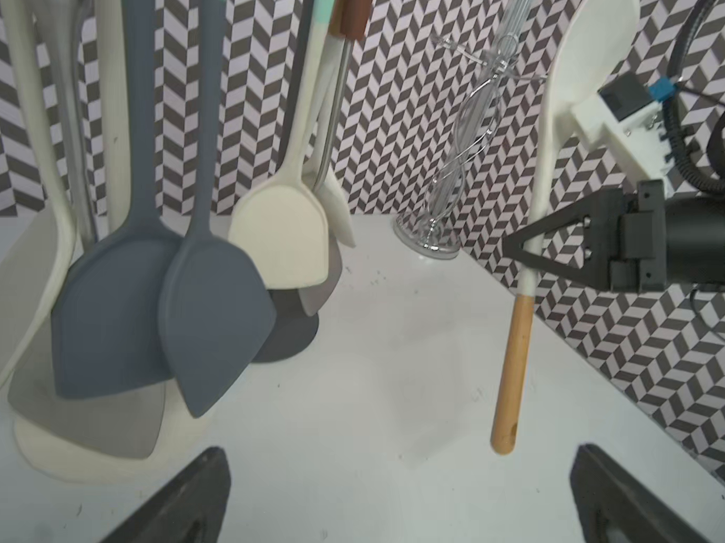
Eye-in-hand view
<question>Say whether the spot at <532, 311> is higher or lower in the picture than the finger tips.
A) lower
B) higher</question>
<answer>B</answer>
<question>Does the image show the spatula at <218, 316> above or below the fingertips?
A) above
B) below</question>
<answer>A</answer>
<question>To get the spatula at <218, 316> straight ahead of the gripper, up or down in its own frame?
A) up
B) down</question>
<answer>B</answer>
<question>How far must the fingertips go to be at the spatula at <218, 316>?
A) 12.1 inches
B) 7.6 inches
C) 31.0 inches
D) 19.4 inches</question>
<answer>B</answer>
